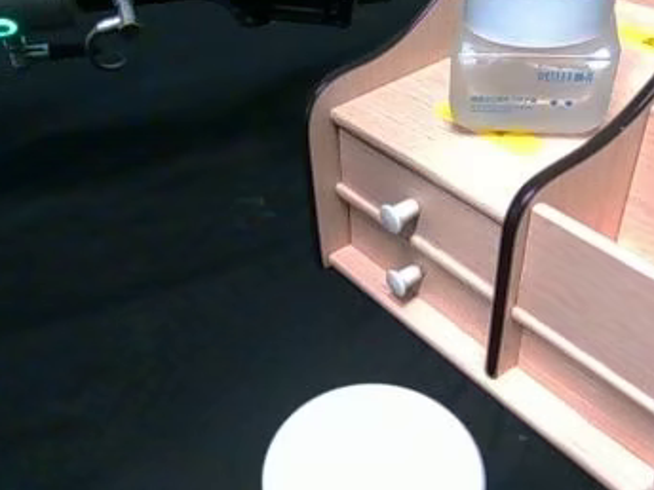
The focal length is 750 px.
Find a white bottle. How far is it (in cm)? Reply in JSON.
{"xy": [538, 44], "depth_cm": 26.1}
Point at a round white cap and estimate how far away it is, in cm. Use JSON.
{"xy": [373, 479], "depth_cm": 11.8}
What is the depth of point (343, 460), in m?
0.121
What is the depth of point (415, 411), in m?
0.125
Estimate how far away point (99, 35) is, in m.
0.335
